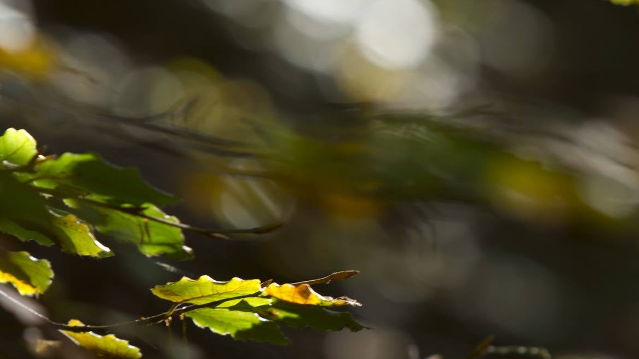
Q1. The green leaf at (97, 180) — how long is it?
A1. Approx. 7.2 cm.

